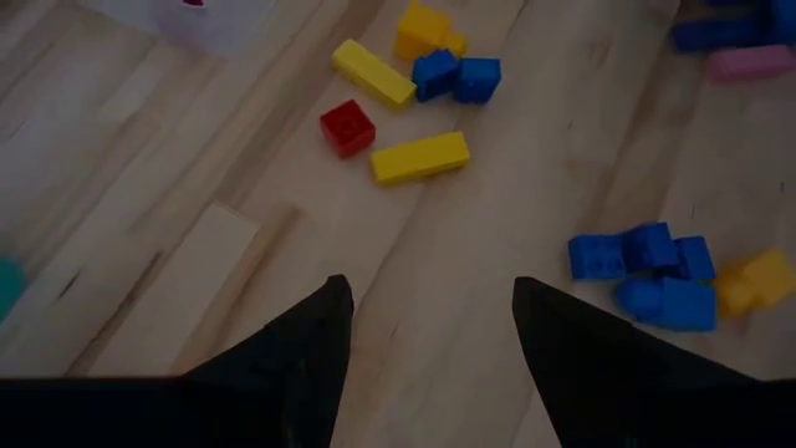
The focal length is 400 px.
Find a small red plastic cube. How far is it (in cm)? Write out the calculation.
Pixel: (346, 127)
Edges: (335, 109), (361, 150)
Apparent size = sqrt((361 - 335)**2 + (150 - 109)**2) = 49 px
Real size ~ 3.6 cm
Depth = focal length * real size / apparent size = 400 * 3.6 / 49 = 29.4 cm
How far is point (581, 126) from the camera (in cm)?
35.1
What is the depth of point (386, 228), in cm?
30.9
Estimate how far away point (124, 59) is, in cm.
32.8
